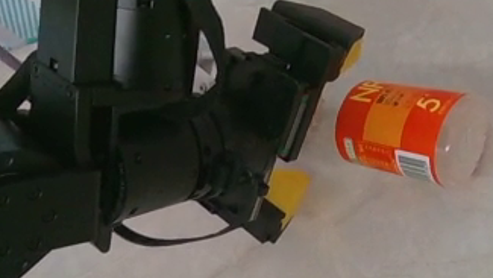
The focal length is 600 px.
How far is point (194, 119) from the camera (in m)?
0.307
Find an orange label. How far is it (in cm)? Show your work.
Position in the image: (392, 128)
Edge pixels: (384, 171), (405, 87)
Size in the image = √((405 - 384)² + (171 - 87)²) = 87 px
Real size ≈ 5.5 cm
Distance = focal length · real size / size in the image = 600 · 5.5 / 87 = 37.9 cm
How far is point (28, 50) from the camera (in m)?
0.820
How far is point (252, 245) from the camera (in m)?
0.475
